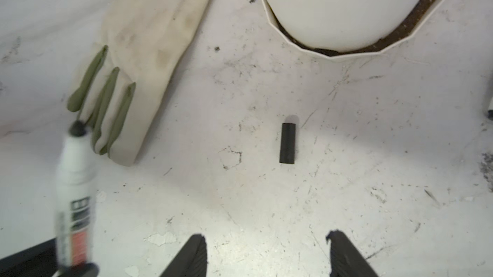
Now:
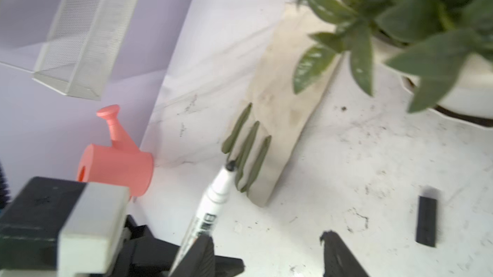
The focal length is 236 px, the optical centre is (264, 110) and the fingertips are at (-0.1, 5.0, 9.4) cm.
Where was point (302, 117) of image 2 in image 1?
[172, 59]
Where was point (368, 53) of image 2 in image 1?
out of view
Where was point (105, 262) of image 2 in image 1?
out of view
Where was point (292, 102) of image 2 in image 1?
[159, 41]
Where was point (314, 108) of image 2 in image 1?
[185, 49]
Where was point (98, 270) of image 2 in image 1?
out of view
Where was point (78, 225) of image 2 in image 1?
out of view
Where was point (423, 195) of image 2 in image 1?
[286, 122]
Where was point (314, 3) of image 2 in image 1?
out of view
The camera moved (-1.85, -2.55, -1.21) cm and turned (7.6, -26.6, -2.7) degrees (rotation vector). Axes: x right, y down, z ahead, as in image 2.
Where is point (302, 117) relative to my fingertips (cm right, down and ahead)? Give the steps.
In image 1: (172, 59)
Lens distortion: small, but non-square pixels can throw off triangulation
Estimated depth ≈ 27.8 cm
Right of the camera = (x − centre x) × depth ÷ focal length = (302 − 264) × 27.8 ÷ 236 = 4.5 cm
Down from the camera = (y − centre y) × depth ÷ focal length = (117 − 110) × 27.8 ÷ 236 = 0.8 cm
Offset = (right, down, depth) − fingertips = (4.5, 0.8, 27.8) − (-0.1, 5.0, 9.4) = (4.6, -4.2, 18.4) cm
Between the fingers? no
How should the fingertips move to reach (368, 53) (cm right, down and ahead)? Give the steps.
In image 1: out of view, so can't triangulate
Estimated depth ≈ 8.4 cm
Right of the camera = (x − centre x) × depth ÷ focal length = (368 − 264) × 8.4 ÷ 236 = 3.7 cm
Down from the camera = (y − centre y) × depth ÷ focal length = (53 − 110) × 8.4 ÷ 236 = -2.0 cm
Offset = (right, down, depth) − fingertips = (3.7, -2.0, 8.4) − (-0.1, 5.0, 9.4) = (3.8, -7.0, -1.0) cm
Between the fingers? no
